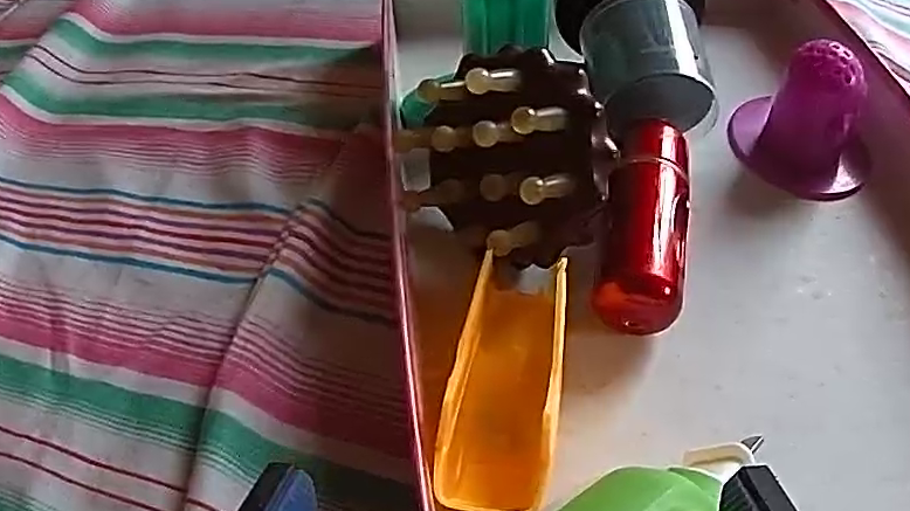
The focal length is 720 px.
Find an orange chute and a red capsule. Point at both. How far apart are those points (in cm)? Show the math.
Orange chute: pixel (504, 391), depth ≈ 17.3 cm
Red capsule: pixel (645, 227), depth ≈ 19.9 cm
Difference across the image ≈ 5.7 cm
Depth difference = 19.9 − 17.3 = 2.6 cm
Straight-line distance = √(difference across the image² + depth difference²) = √(5.7² + 2.6²) = 6.3 cm
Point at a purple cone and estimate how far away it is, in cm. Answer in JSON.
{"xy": [808, 128], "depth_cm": 23.7}
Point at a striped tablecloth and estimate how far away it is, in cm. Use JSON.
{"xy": [54, 192], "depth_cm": 24.7}
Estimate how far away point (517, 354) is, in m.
0.178
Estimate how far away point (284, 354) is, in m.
0.197
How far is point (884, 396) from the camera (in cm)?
19.2
